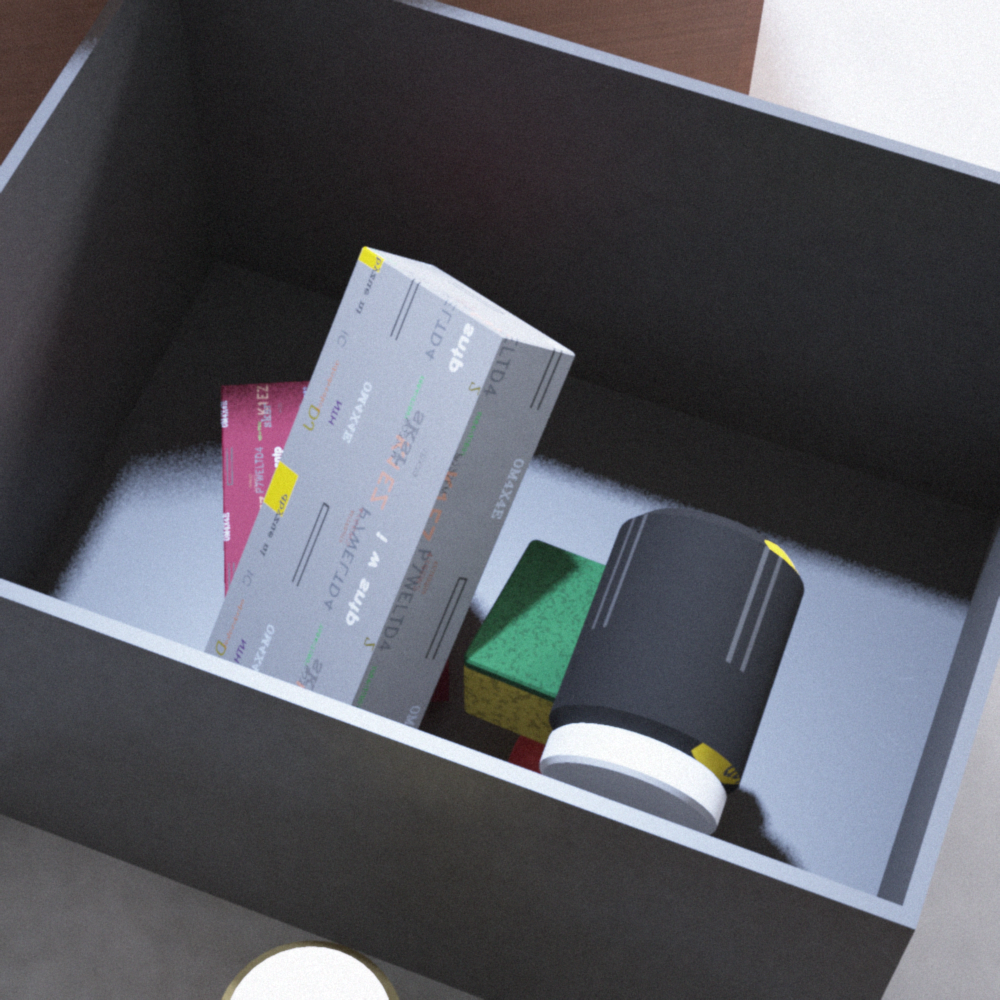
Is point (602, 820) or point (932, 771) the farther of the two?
point (932, 771)

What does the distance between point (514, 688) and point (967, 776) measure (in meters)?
0.218

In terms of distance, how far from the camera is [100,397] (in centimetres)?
100.1

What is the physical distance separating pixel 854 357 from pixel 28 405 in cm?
34.8

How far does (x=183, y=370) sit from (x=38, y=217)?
0.628 ft

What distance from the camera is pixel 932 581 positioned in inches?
39.58

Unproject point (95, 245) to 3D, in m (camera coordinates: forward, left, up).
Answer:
(0.939, 0.168, 0.106)

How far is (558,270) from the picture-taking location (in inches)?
39.13

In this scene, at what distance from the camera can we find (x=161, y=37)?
934 millimetres

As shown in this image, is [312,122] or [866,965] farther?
[312,122]

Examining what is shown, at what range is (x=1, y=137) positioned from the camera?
1004mm

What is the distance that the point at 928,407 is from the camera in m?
0.975

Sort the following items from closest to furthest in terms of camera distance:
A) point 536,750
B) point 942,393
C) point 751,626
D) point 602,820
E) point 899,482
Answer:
point 602,820 < point 751,626 < point 536,750 < point 942,393 < point 899,482

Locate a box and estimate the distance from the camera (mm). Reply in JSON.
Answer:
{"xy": [390, 490], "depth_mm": 840}

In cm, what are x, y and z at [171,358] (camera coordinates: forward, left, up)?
(106.1, 15.4, 6.7)

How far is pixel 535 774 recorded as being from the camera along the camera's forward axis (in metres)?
0.718

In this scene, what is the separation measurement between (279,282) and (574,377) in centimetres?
15.1

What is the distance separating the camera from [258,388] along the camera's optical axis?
101.0 cm
